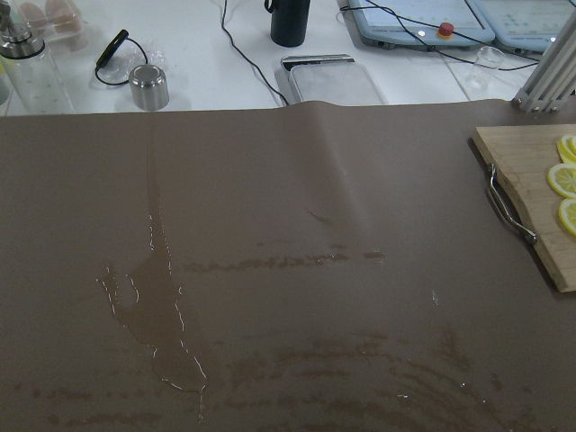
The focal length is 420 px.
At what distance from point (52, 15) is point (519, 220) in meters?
0.790

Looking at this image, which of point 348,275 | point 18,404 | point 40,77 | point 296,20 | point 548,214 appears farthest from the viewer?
point 296,20

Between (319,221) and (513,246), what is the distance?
0.228m

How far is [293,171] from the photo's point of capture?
508mm

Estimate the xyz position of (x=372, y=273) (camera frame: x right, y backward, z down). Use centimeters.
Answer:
(8.8, -44.1, 5.8)

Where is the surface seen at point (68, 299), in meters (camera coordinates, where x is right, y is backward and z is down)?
(-0.203, -0.387, 0.075)

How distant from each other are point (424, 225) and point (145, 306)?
31.5 centimetres

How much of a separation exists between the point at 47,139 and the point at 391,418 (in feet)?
1.557

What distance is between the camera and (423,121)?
1.925 feet

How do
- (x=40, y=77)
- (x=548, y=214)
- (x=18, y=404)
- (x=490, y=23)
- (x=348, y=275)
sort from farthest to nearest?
(x=490, y=23) → (x=40, y=77) → (x=548, y=214) → (x=348, y=275) → (x=18, y=404)

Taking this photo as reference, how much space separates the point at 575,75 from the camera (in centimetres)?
57.7

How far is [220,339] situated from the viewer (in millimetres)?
383

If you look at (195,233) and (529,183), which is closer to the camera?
(195,233)

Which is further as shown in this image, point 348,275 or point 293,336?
point 348,275

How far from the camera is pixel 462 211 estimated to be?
1.651 feet

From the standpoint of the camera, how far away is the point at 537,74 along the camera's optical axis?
583mm

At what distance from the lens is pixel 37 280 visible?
1.290 feet

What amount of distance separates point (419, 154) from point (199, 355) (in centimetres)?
37.1

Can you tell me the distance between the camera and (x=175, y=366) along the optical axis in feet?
1.198

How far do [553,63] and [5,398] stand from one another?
0.720 m

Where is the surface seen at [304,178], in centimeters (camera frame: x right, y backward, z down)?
(1.9, -50.3, -4.8)

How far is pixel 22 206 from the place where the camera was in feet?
1.430
